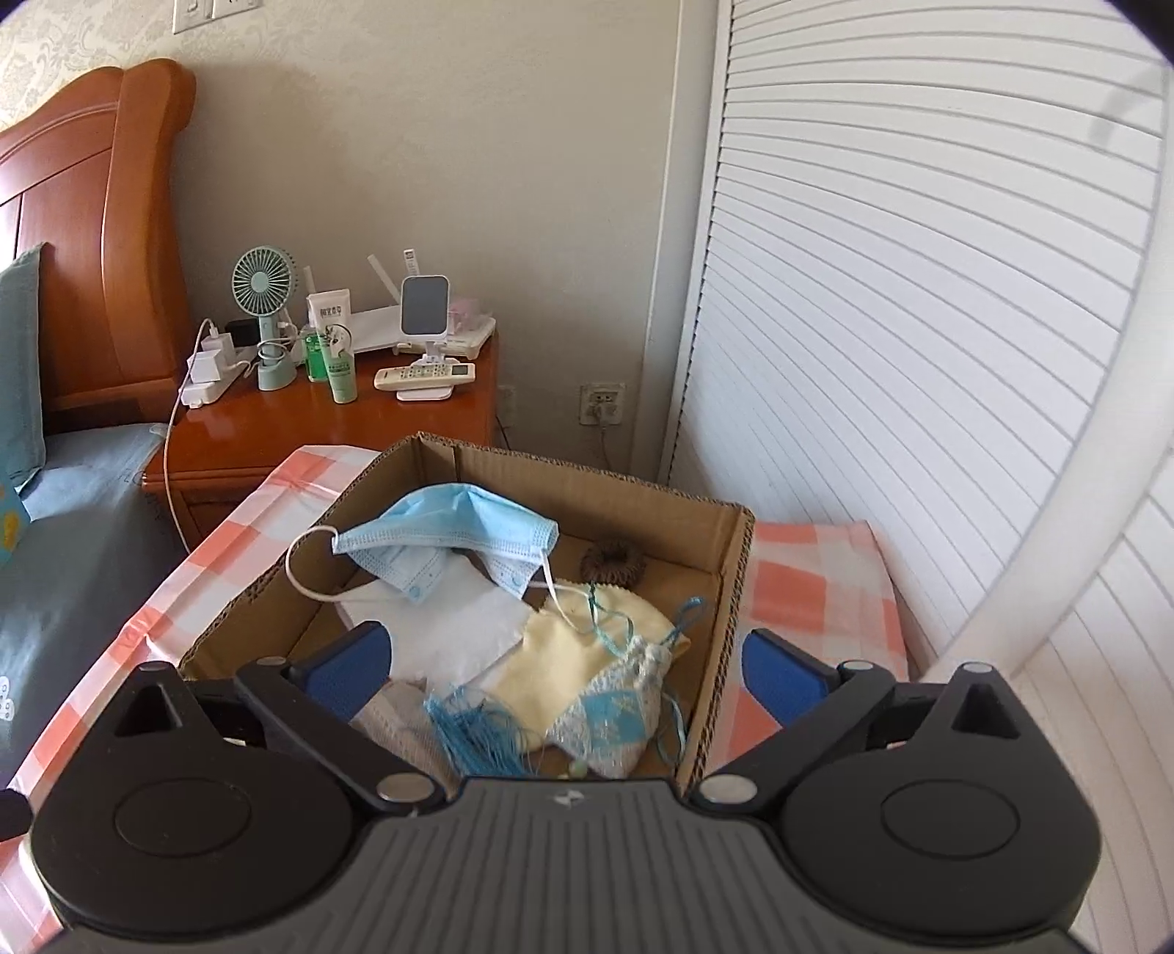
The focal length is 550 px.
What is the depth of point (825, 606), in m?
0.364
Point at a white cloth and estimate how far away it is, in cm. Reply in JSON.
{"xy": [456, 624], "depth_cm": 31.0}
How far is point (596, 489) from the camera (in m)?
0.371
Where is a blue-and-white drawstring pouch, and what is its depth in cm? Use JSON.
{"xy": [624, 705], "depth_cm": 26.2}
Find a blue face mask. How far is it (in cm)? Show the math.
Location: (448, 536)
Opposite edges: (331, 546), (557, 538)
Size in pixels = sqrt((557 - 331)**2 + (546 - 538)**2) = 226 px
True size ~ 13.7 cm
Depth = focal length * true size / size in pixels = 550 * 13.7 / 226 = 33.3 cm
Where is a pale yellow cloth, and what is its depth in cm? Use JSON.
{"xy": [580, 654], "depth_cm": 29.8}
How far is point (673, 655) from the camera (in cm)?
30.6
